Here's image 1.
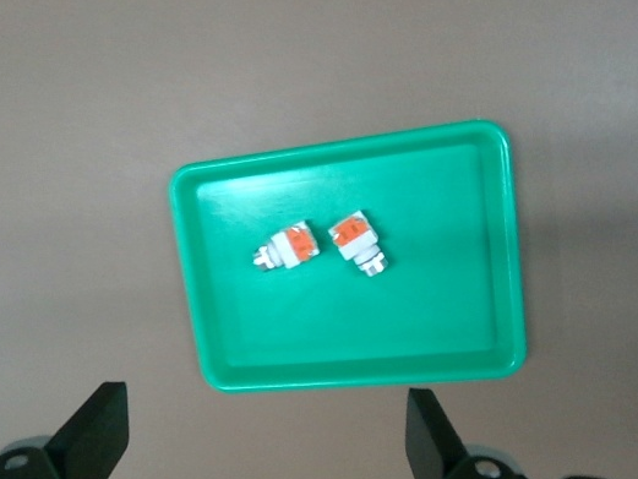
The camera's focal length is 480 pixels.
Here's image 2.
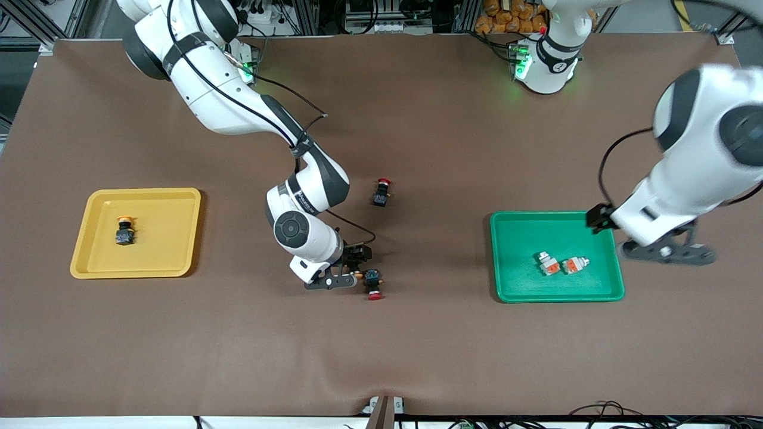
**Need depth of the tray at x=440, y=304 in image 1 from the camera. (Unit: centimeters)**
About 49.7 centimeters.

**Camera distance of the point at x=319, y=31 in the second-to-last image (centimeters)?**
About 46.4 centimeters.

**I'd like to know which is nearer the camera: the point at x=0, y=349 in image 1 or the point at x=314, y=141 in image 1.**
The point at x=314, y=141 in image 1.

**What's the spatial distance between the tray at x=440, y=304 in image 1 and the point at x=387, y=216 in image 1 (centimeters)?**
About 10.7 centimeters.

